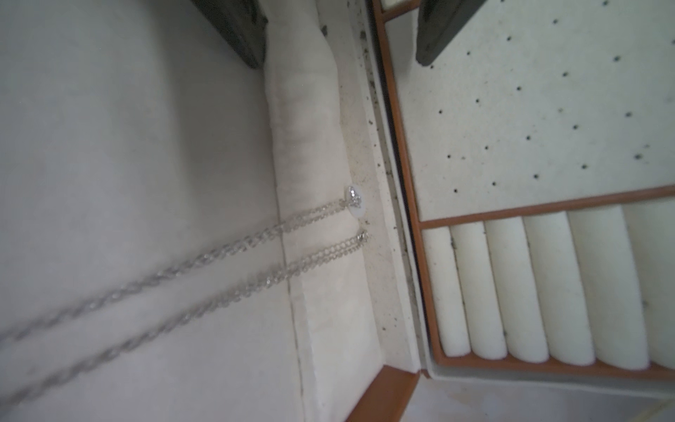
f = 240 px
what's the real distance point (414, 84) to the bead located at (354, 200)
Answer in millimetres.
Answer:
56 mm
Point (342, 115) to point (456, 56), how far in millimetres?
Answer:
54 mm
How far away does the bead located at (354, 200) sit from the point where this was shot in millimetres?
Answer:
117 mm
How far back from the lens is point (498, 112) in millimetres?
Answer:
96 mm
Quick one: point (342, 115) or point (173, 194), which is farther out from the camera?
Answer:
point (342, 115)
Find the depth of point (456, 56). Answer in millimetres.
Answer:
99 mm
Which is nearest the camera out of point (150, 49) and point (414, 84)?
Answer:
point (150, 49)
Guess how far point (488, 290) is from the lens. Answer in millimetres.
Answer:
104 mm
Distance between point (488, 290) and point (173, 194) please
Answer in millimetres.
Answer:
127 mm
